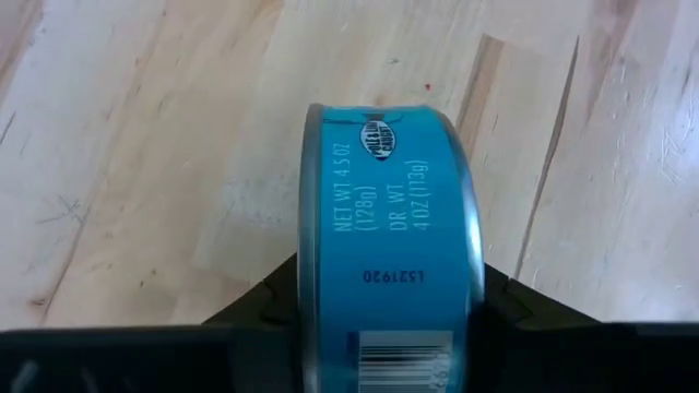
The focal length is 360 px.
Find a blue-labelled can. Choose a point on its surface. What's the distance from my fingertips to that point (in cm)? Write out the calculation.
Where the fingertips would meet: at (381, 254), depth ≈ 10.9 cm
Blue-labelled can: at (391, 278), depth ≈ 6.4 cm
Forward = object depth − fingertip depth = 6.4 − 10.9 = -4.5 cm
Right of the fingertips ≈ -0.3 cm
Down from the fingertips ≈ -0.3 cm
Distance = √(forward² + right² + down²) = √((-4.5)² + (-0.3)² + (-0.3)²) = 4.5 cm
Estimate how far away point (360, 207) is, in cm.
6.7
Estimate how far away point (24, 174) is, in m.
0.14
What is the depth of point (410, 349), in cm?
6.4
